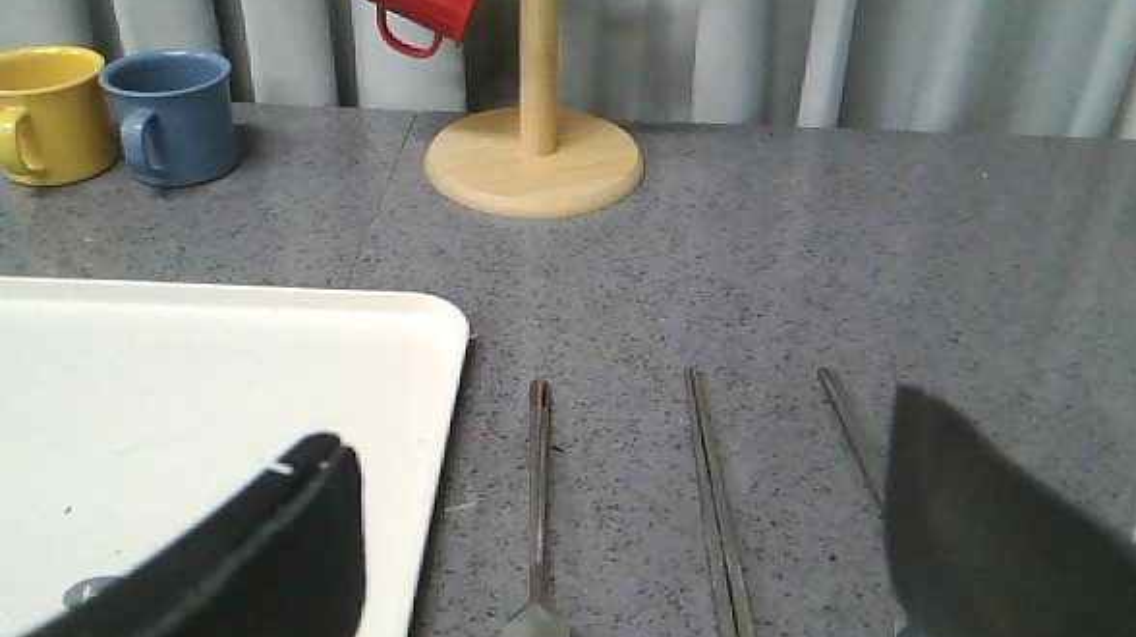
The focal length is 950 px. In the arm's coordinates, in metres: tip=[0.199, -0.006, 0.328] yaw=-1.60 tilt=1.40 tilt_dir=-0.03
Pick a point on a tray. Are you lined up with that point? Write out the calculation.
Tray: pixel (151, 392)
Spot straight below the gripper: below the picture
Offset right in the picture ≈ -0.221 m
Offset up in the picture ≈ 0.263 m
Picture right, in the arm's axes = (cos(yaw), sin(yaw)) = (cos(-1.60), sin(-1.60)) = (-0.029, -1.000)
Picture up, in the arm's axes = (-sin(yaw), cos(yaw)) = (1.000, -0.029)
Move = offset right · picture right + offset up · picture up = -0.221 · (-0.029, -1.000) + 0.263 · (1.000, -0.029) = (0.269, 0.213) m
Goal = tip + move = (0.199, -0.006) + (0.269, 0.213) = (0.468, 0.207) m
Length of the move = √(0.269² + 0.213²) = 0.343 m
Lined up (within 0.02 m)? 0.343 ≥ 0.02, so no
